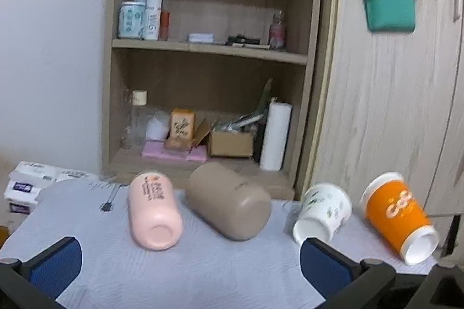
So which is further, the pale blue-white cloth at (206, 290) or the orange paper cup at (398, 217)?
Farther: the orange paper cup
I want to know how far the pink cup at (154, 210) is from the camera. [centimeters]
The pink cup at (154, 210) sits about 38.8 centimeters away.
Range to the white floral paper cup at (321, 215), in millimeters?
The camera is 411 millimeters from the white floral paper cup at (321, 215).
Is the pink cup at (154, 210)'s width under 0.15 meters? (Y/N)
Y
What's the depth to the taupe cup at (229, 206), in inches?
Maybe 16.4 inches.
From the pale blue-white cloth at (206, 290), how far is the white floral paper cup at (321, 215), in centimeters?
Estimated: 17.9 centimeters.
